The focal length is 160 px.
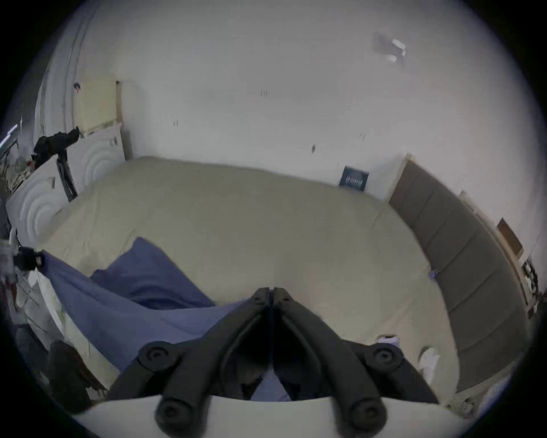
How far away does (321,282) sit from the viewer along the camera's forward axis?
42.8cm

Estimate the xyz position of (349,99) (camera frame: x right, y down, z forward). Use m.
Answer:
(0.431, -0.677, 0.684)

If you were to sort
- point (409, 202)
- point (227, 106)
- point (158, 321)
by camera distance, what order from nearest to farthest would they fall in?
point (158, 321), point (409, 202), point (227, 106)

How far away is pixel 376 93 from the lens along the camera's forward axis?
2.028 ft

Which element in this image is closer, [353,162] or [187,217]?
[187,217]

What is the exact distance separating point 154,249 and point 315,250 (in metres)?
0.52

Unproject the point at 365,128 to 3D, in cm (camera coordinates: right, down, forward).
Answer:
(54.3, -53.8, 76.0)

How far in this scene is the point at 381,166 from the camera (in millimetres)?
867

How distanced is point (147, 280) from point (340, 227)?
0.70 metres

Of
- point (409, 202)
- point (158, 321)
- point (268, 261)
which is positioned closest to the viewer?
point (158, 321)

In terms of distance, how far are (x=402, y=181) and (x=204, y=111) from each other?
52.57 inches

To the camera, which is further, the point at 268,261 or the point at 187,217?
the point at 187,217

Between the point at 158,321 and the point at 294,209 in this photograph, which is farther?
the point at 294,209

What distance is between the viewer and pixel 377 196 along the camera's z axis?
0.98m

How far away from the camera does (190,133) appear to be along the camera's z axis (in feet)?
3.08

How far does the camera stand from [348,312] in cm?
35.6

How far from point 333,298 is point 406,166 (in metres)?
0.94

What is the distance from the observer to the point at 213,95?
30.64 inches

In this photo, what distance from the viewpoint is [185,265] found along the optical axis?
1.313 feet

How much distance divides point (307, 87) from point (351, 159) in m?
0.50

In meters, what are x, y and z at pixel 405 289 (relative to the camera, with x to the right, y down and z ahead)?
(0.445, 0.237, 0.395)

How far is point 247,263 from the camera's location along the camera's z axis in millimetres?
448

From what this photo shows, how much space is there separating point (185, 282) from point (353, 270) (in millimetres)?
496
